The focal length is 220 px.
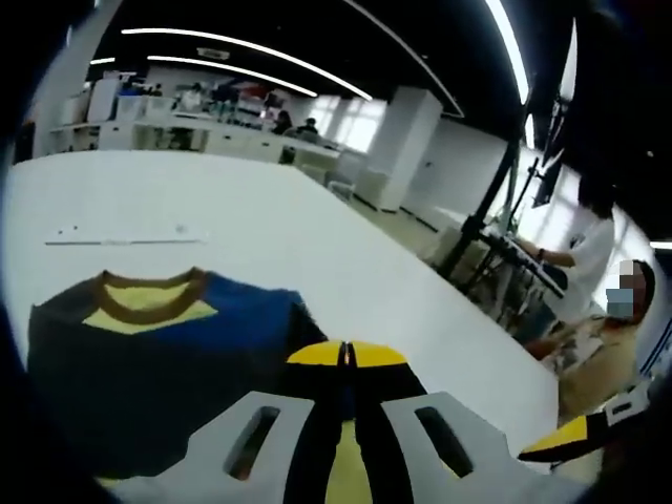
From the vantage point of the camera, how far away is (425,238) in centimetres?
362.5

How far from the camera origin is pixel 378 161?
3.987 metres

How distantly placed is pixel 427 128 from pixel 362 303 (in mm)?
4325

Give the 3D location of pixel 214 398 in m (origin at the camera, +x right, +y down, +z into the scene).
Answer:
(-0.095, 0.109, 0.113)

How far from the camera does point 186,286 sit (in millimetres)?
182

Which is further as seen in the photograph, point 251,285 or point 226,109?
point 226,109

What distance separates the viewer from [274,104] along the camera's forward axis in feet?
14.035

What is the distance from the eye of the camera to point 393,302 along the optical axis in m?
0.311

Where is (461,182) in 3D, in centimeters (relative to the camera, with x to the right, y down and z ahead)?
(218.3, -123.8, 365.5)

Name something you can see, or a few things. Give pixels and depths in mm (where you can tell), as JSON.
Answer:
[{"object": "white desk", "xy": [315, 240], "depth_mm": 389}, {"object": "garment", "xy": [156, 368]}, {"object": "thin pale strip", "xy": [125, 236]}]

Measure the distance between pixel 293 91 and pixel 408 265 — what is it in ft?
19.963

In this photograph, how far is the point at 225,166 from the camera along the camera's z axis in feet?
1.977

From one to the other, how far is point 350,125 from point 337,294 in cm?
534.3

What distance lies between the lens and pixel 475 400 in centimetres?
18.2

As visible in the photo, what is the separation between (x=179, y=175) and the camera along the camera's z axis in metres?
0.413

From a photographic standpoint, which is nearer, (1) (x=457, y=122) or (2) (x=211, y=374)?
(2) (x=211, y=374)

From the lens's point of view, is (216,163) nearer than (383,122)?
Yes

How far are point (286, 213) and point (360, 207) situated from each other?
346.9 centimetres
